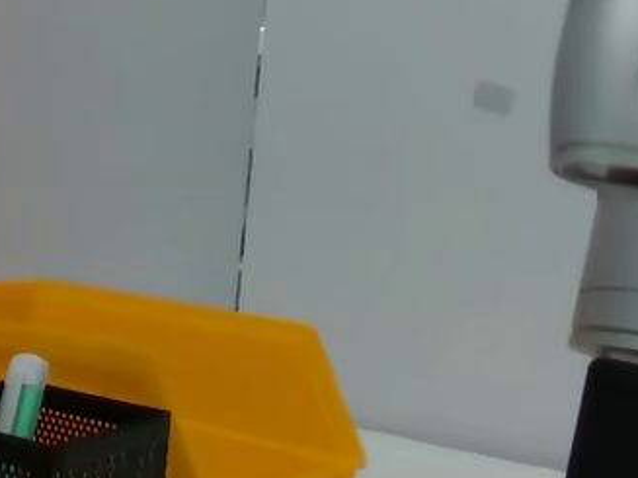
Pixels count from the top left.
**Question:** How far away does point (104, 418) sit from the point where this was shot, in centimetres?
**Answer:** 43 cm

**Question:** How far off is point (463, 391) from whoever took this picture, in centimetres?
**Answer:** 92 cm

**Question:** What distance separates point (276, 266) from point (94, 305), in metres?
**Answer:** 0.35 m

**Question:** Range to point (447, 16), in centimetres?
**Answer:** 92 cm

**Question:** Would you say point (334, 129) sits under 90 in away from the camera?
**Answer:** Yes

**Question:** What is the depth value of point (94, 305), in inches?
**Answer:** 26 in

